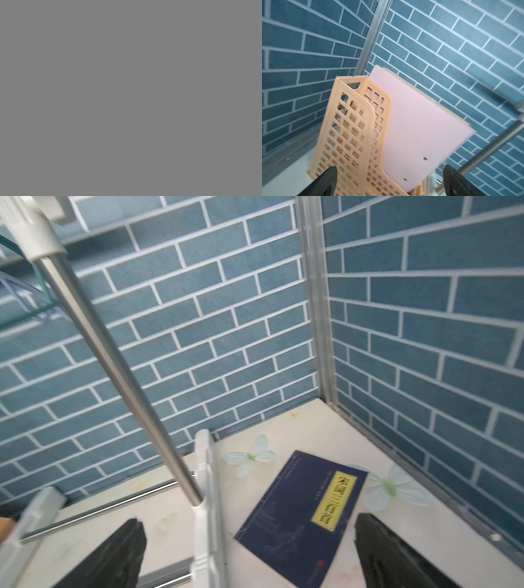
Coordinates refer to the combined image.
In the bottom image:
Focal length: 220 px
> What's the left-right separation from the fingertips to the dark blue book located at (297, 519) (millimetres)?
right 76 mm
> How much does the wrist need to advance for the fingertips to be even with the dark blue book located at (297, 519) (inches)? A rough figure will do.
6 in
